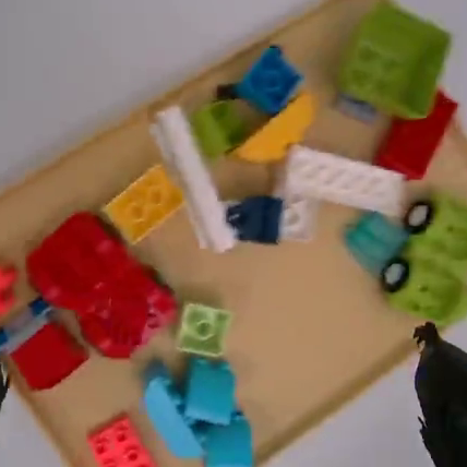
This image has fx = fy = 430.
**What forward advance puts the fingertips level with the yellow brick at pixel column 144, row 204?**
~186mm.

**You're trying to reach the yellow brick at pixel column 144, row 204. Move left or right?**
Left.

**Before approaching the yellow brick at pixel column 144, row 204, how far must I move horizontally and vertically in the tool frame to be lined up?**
Left 43mm, down 49mm.

